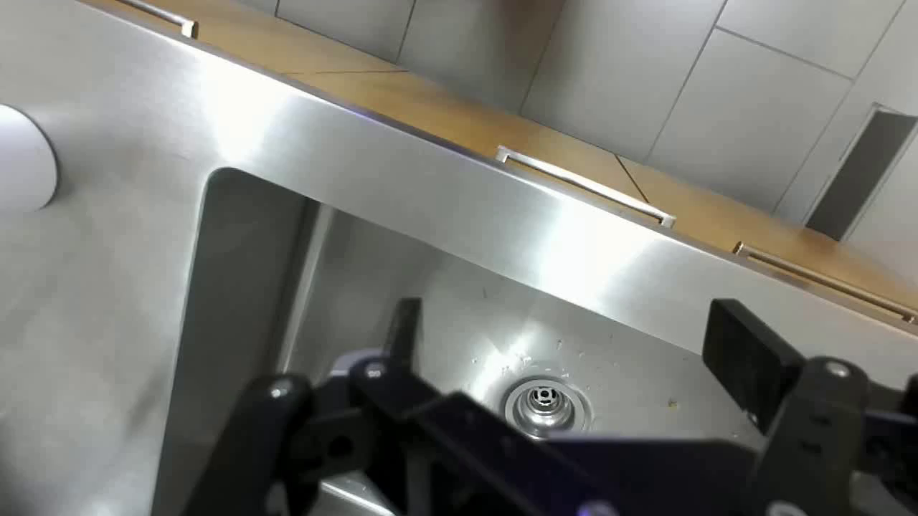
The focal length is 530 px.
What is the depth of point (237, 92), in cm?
40.1
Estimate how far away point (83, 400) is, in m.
0.52
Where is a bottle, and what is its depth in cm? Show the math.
Location: (21, 161)
Edges: (30, 117), (30, 211)
Size in pixels = 211 - 117 = 94 px
Physical size ≈ 7.6 cm
Distance from the camera = focal length × physical size / size in pixels = 530 × 7.6 / 94 = 42.9 cm
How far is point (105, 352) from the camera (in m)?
0.50
